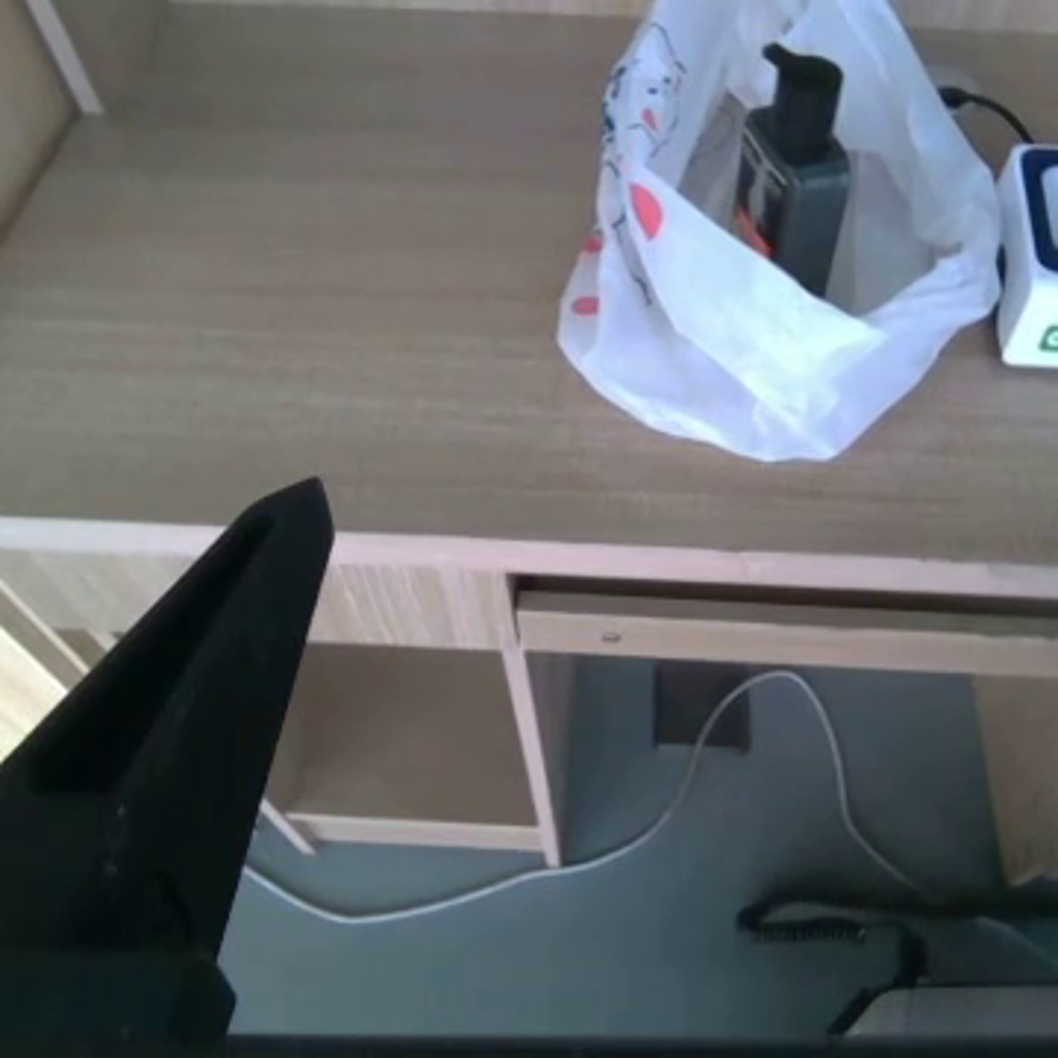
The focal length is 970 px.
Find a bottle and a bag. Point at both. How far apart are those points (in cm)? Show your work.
Bottle: at (797, 174), depth ≈ 46.5 cm
Bag: at (750, 368), depth ≈ 43.8 cm
Difference in the image plane ≈ 10.2 cm
Depth difference = 46.5 - 43.8 = 2.7 cm
Straight-line distance = √(difference in the image plane² + depth difference²) = √(10.2² + 2.7²) = 10.6 cm
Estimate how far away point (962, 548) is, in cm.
46.1
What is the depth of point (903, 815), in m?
1.10
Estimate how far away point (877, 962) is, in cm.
101.7
